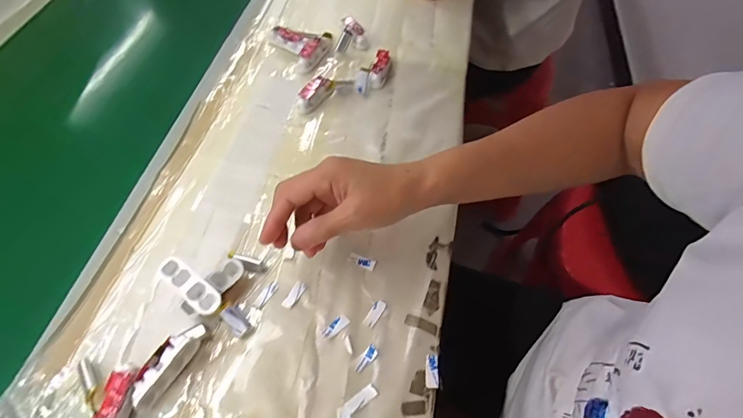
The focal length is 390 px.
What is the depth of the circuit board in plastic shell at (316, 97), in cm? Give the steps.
Edges: (300, 111), (333, 80)
Physical span ~ 5.6 cm
Span in the image = sqrt((333 - 300)**2 + (111 - 80)**2) = 45 px
Distance = focal length * physical span / span in the image = 390 * 5.6 / 45 = 48.5 cm
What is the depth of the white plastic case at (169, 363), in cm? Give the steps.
Edges: (202, 324), (133, 410)
Physical span ~ 9.1 cm
Span in the image = sqrt((202 - 133)**2 + (410 - 324)**2) = 110 px
Distance = focal length * physical span / span in the image = 390 * 9.1 / 110 = 32.3 cm
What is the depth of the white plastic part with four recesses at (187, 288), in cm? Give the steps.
Edges: (163, 261), (217, 311)
Physical span ~ 6.1 cm
Span in the image = sqrt((217 - 163)**2 + (311 - 261)**2) = 74 px
Distance = focal length * physical span / span in the image = 390 * 6.1 / 74 = 32.1 cm
